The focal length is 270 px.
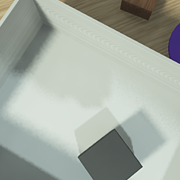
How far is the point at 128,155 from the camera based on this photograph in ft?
0.768

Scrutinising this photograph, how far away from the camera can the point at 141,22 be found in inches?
11.84

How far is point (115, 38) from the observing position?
226 mm

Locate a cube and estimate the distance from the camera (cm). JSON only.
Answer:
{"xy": [109, 160], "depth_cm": 23.4}

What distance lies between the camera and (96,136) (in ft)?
0.908

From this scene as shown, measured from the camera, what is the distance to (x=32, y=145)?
0.276 metres

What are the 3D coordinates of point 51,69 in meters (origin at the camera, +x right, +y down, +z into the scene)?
(-0.041, -0.022, 0.290)

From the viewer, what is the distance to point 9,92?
0.286 m

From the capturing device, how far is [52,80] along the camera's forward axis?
11.32 inches

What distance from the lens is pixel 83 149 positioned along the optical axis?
275 mm

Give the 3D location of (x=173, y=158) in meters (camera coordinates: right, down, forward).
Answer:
(0.084, 0.069, 0.272)

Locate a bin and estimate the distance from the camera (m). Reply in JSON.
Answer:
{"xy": [67, 105], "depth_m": 0.283}
